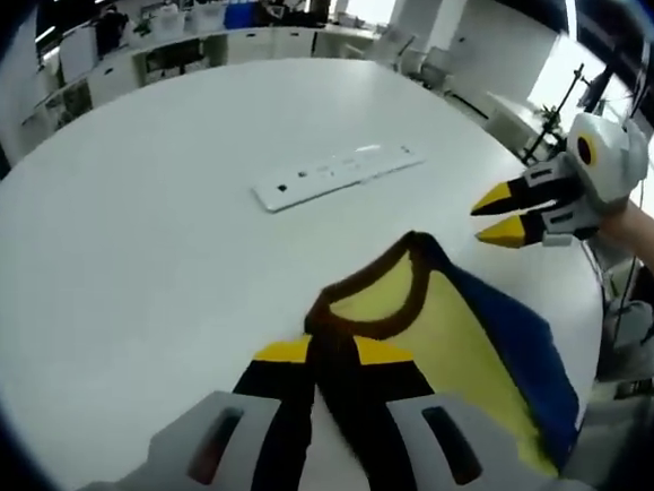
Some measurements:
<question>I want to know how far point (341, 433) is from the camera.
a: 269 mm
b: 140 mm
c: 73 mm</question>
<answer>b</answer>
<question>How far off is point (311, 61) from whoever took this picture?
a: 312 mm
b: 635 mm
c: 154 mm
d: 76 mm</question>
<answer>b</answer>
<question>What's the distance between point (164, 141) and point (424, 80)?
a: 12442 mm
b: 3385 mm
c: 23854 mm
d: 6490 mm</question>
<answer>b</answer>
<question>How far from the camera would you say point (424, 80) is?
a: 2479 mm
b: 7273 mm
c: 3549 mm
d: 5080 mm</question>
<answer>a</answer>
<question>Compute the depth of point (469, 392) in camera coordinates.
a: 263 mm
b: 162 mm</question>
<answer>b</answer>
